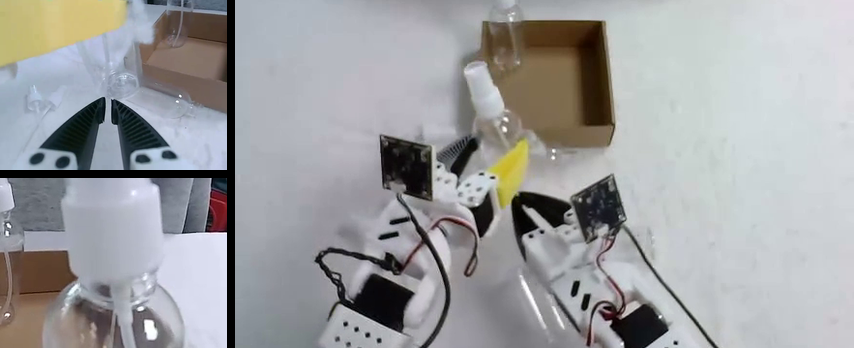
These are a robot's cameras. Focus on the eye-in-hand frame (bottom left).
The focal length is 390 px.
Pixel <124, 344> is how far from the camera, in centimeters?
9.7 cm.
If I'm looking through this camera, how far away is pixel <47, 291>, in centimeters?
41.4 cm.
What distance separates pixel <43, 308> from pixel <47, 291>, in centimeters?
2.4 cm.
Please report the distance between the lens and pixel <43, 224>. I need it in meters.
0.552 m.
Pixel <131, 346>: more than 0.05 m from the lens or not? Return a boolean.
True
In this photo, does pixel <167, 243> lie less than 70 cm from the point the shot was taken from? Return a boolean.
True
